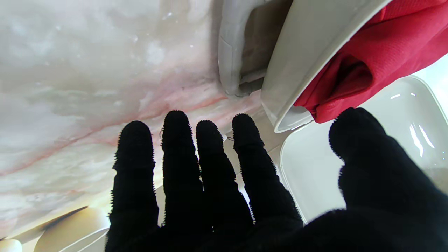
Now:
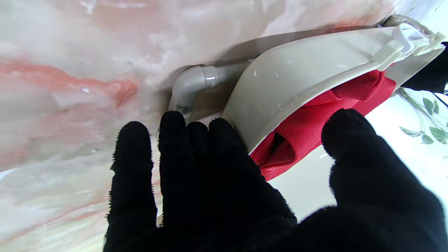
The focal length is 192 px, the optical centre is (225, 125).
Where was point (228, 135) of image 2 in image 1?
moved
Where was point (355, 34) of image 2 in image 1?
out of view
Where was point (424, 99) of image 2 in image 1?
out of view
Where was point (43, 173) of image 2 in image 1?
[24, 14]
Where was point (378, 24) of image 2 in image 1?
out of view
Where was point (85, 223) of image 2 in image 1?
hidden
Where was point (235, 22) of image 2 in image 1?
out of view
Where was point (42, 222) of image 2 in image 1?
[73, 135]
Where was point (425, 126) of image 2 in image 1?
out of view
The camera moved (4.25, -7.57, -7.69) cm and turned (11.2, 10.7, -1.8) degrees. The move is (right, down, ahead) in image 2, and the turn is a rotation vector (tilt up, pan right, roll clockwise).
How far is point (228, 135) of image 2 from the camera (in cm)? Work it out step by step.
In image 1: it moved, so can't triangulate
Depth ≈ 11.4 cm
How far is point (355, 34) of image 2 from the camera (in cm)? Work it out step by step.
In image 1: out of view, so can't triangulate
Depth ≈ 14.8 cm
